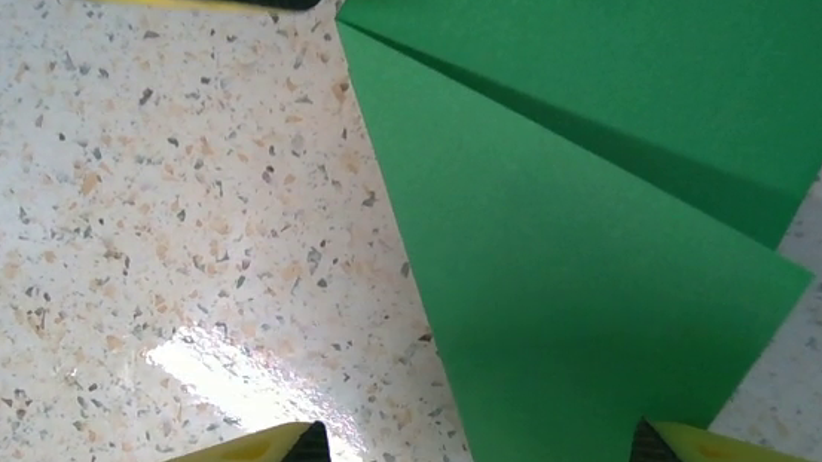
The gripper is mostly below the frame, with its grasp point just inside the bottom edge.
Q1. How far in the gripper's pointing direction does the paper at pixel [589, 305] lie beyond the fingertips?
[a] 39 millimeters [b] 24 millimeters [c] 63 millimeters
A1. b

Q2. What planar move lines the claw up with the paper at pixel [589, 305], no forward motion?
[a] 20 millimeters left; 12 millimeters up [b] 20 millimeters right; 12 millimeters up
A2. b

